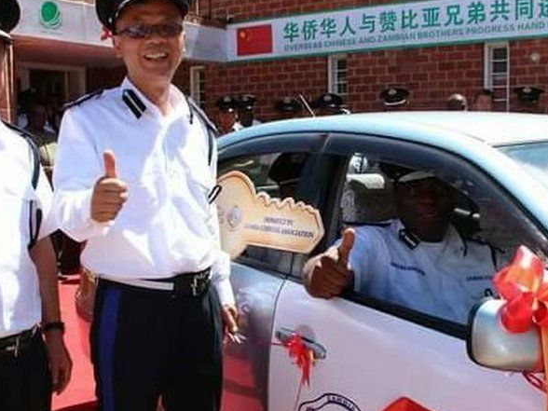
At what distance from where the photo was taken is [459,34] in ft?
29.8

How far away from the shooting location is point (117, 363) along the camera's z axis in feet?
6.88

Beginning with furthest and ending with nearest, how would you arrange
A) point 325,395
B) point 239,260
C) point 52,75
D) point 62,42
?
point 52,75, point 62,42, point 239,260, point 325,395

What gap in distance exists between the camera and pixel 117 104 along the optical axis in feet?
7.19

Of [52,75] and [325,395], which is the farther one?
[52,75]

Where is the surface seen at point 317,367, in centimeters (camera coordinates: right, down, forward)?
(12, 45, 214)

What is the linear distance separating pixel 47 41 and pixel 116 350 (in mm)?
7464

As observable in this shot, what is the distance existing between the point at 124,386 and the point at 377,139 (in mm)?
1003

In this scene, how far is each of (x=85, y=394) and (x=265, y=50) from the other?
795 centimetres

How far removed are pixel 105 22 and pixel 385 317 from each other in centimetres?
118

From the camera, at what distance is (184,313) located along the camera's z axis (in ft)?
7.05

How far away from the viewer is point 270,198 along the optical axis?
259 centimetres

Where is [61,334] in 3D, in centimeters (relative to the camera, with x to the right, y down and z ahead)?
(-60, 36, 218)

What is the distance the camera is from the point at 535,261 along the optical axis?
144cm

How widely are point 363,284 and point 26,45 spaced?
26.2 ft

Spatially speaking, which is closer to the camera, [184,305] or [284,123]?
[184,305]

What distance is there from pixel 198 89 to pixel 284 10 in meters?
1.94

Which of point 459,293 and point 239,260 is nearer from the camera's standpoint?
point 459,293

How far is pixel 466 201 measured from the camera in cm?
234

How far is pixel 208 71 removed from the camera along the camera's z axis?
1155cm

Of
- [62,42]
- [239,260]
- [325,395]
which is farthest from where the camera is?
[62,42]

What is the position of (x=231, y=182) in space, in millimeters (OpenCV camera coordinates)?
(-155, -85, 2816)

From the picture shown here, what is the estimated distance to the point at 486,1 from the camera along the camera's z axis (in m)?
8.86
